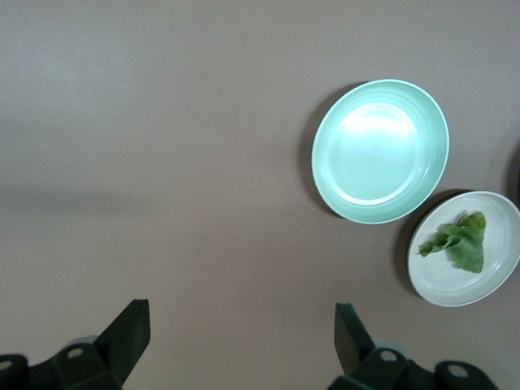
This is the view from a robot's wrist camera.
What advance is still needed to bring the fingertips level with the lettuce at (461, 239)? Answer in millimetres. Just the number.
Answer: 309
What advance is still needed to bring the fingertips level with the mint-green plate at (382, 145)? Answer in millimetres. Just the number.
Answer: 296
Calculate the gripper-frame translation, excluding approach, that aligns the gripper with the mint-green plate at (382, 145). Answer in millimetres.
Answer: 181 to the right and 112 up
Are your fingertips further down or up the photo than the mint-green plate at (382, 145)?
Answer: down
